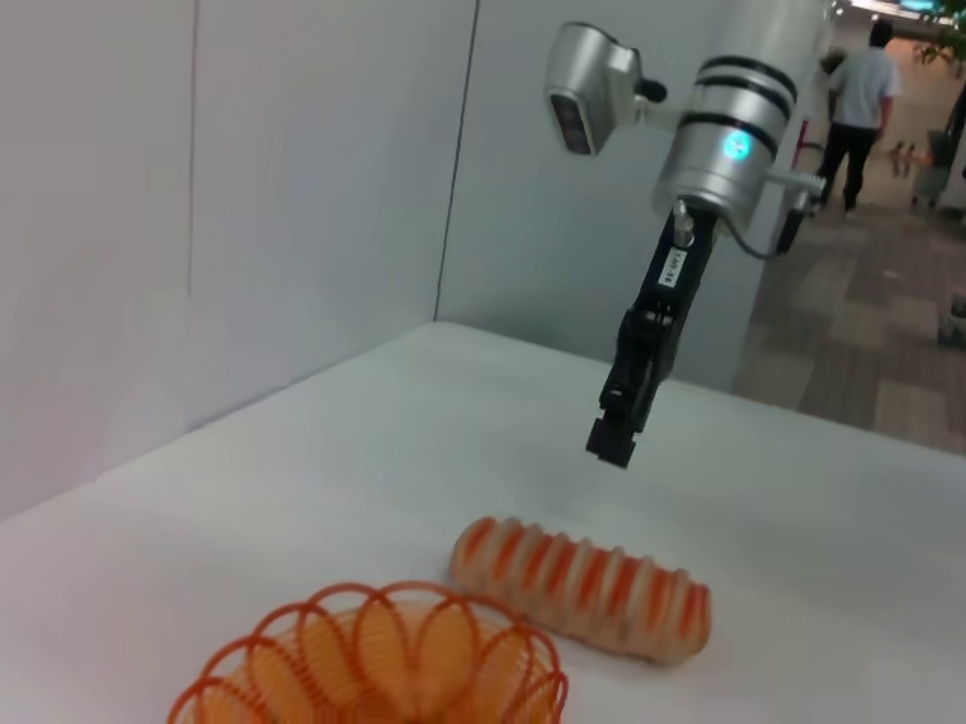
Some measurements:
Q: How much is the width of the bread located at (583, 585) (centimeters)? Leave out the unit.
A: 5.1
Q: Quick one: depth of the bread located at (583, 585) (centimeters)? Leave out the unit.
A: 47.2
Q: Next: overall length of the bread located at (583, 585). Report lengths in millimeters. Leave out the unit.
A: 137
